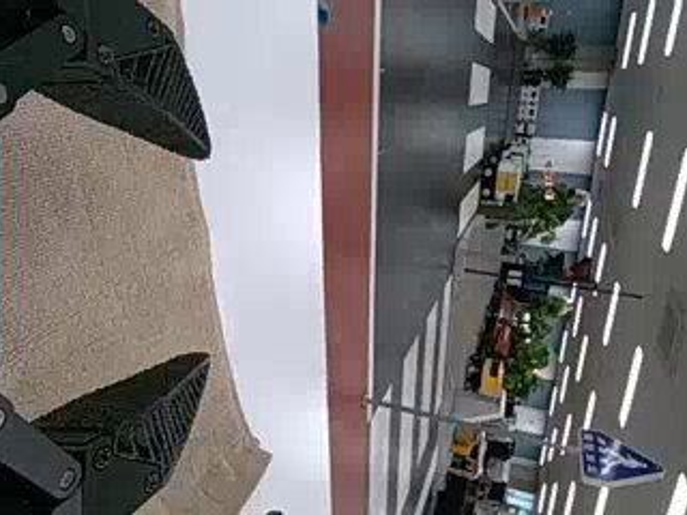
Question: how far away is pixel x=305, y=477 from the camera in this shot
Answer: roughly 0.60 metres

Question: how far away is pixel x=531, y=67 from the camera in this shot
Answer: roughly 13.25 metres

Question: Hey, which is nearer the camera, pixel x=355, y=93 or pixel x=610, y=305?
Answer: pixel x=355, y=93

Question: Say the depth of pixel x=679, y=301.
Answer: roughly 4.89 metres

Question: I'm trying to tell which is farther from the camera, pixel x=314, y=402 or pixel x=239, y=440.
Answer: pixel x=314, y=402

Question: I want to know how far pixel x=239, y=440 is from pixel x=355, y=93.
Answer: roughly 2.62 metres

